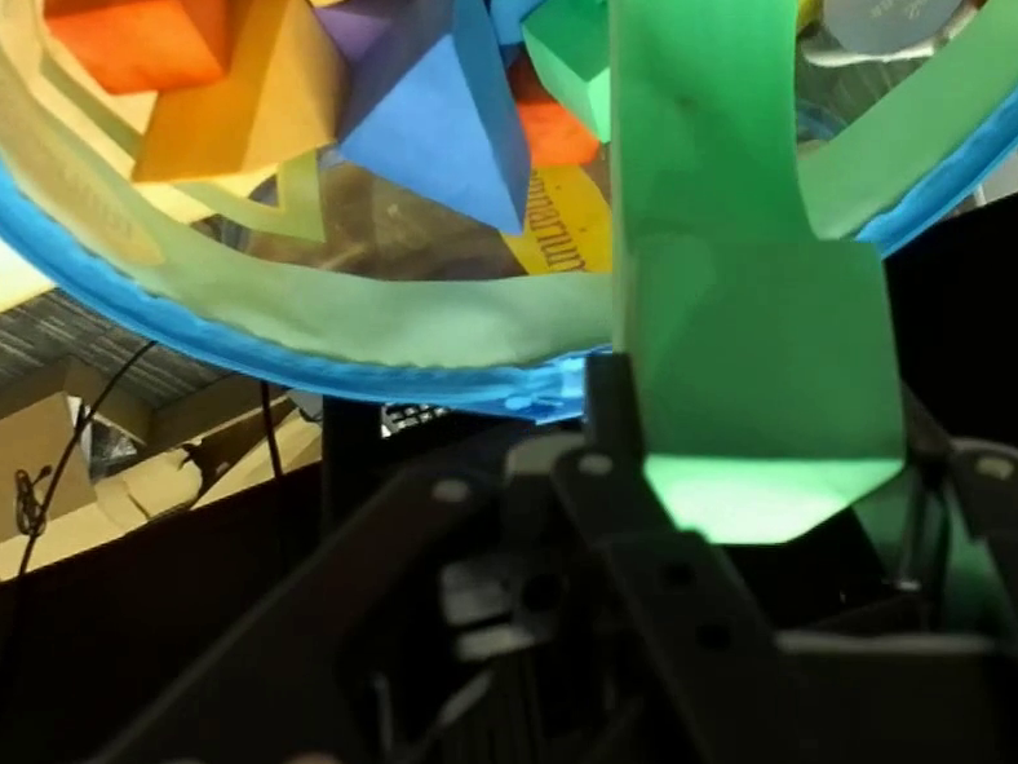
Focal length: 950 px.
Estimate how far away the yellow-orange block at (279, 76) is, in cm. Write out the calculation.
Real size ≈ 6.3 cm
Opposite edges: (159, 95), (345, 67)
Size in the image = √((345 - 159)² + (95 - 67)²) = 188 px
Distance from the camera = focal length · real size / size in the image = 950 · 6.3 / 188 = 31.8 cm
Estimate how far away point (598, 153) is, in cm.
40.5
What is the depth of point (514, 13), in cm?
34.3
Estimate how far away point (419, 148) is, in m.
0.331
